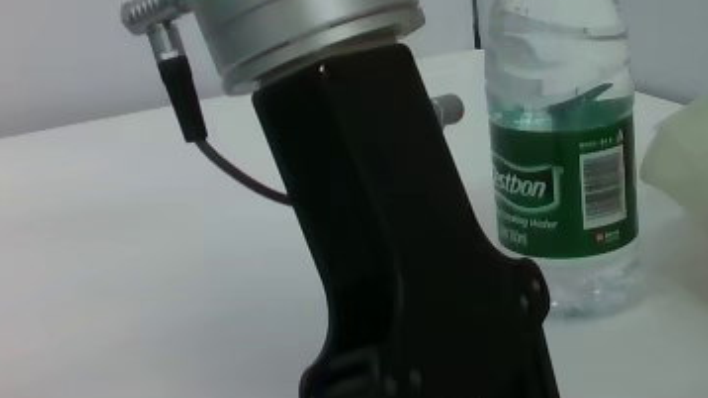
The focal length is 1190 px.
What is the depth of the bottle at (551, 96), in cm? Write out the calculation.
Physical size ≈ 5.7 cm
Edges: (489, 101), (633, 90)
Apparent size = √((633 − 489)² + (101 − 90)²) = 144 px
Distance from the camera = focal length × physical size / apparent size = 1190 × 5.7 / 144 = 47.1 cm
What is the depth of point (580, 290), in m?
0.480
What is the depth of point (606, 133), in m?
0.467
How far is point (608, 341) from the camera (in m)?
0.470
